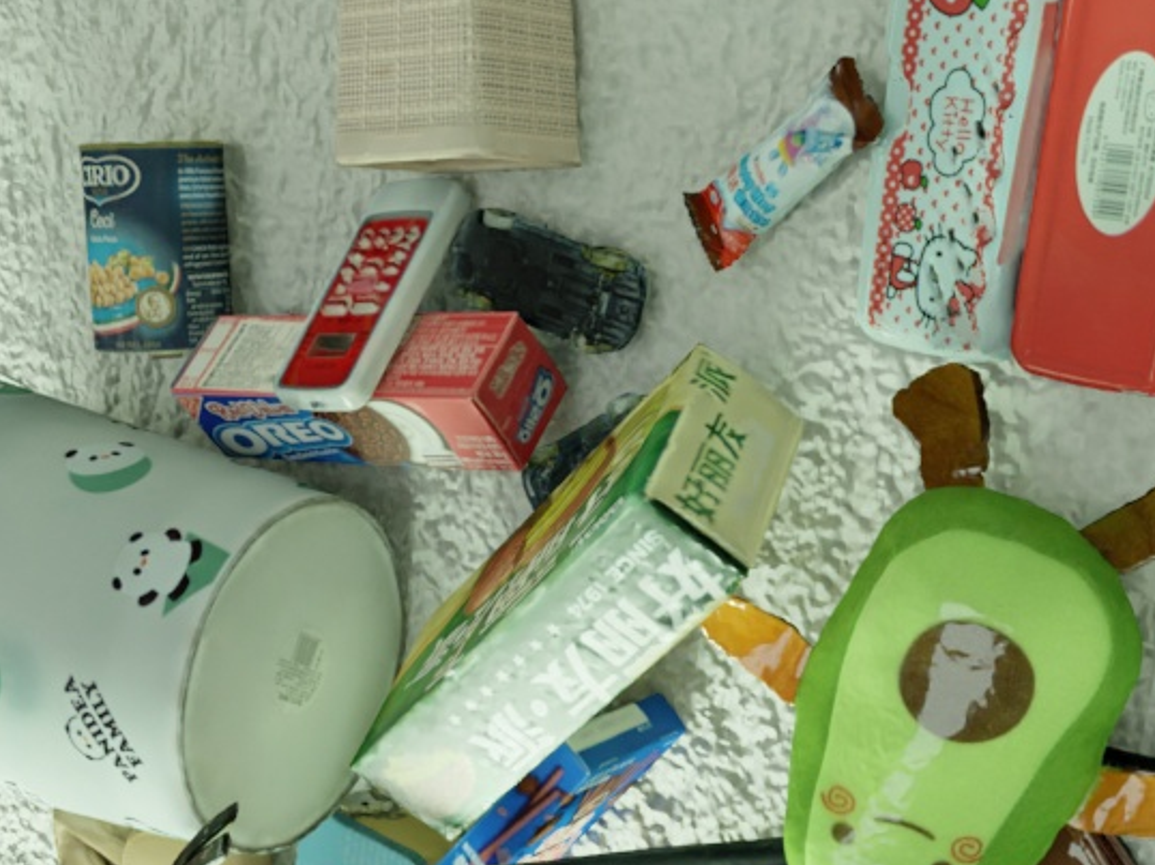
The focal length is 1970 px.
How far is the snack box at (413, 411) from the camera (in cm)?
97.4
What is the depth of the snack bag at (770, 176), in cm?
84.9
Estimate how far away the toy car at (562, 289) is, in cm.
92.8
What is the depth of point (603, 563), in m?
0.846
